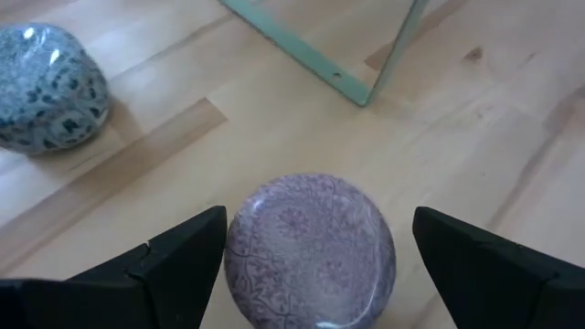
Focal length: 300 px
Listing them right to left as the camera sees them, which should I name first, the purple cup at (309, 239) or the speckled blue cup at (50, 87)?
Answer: The purple cup.
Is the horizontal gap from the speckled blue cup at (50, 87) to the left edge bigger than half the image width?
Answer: No.
